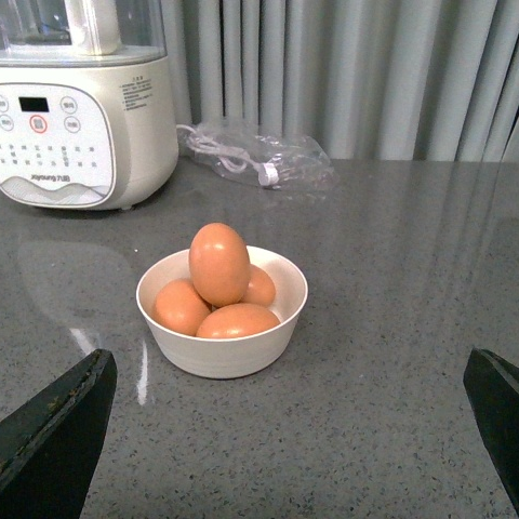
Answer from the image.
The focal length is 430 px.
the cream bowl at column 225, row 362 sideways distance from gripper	0.9 in left
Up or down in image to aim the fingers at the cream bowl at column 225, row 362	down
